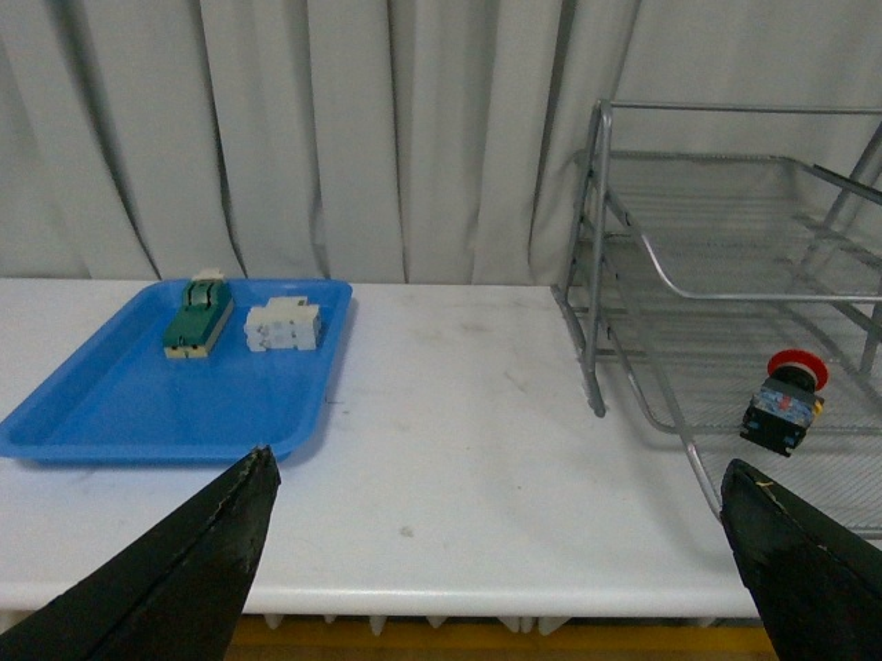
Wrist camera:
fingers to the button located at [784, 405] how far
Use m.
0.333
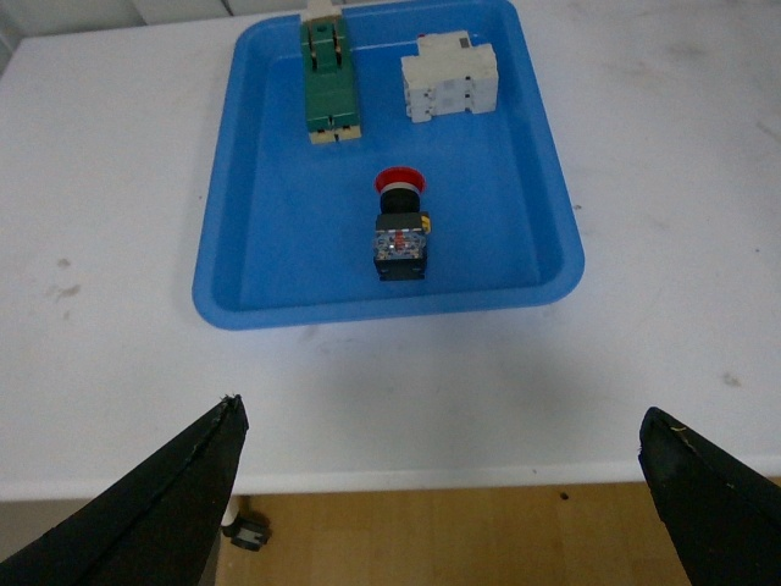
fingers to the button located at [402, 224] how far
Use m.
0.247
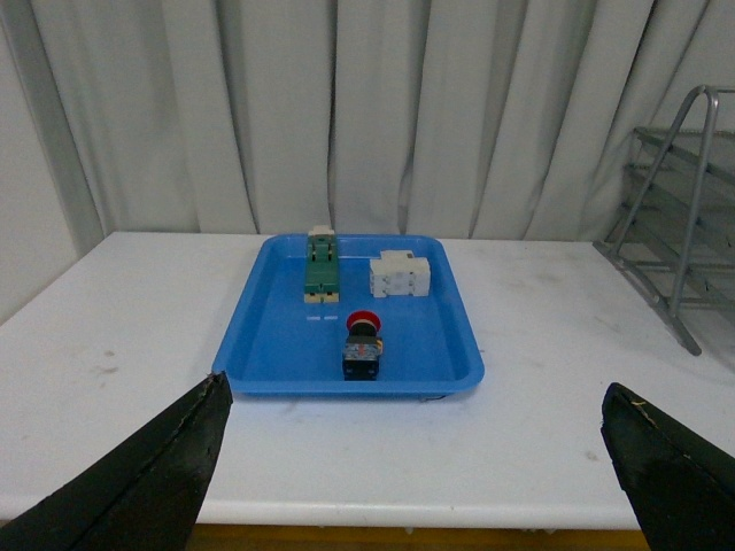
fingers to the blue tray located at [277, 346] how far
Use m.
0.431
